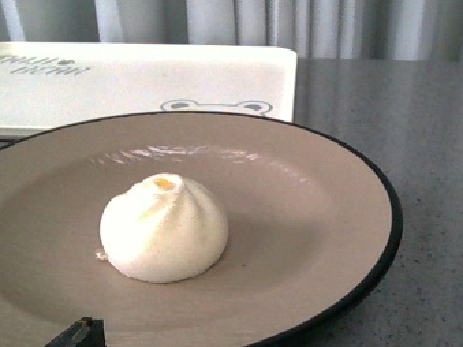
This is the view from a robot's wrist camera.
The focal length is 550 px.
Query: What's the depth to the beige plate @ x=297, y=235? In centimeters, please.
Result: 26.8 cm
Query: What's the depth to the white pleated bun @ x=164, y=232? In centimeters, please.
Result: 22.8 cm
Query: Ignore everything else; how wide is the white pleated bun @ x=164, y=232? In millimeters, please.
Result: 54 mm
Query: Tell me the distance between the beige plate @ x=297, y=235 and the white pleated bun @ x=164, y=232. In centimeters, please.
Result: 7.0 cm
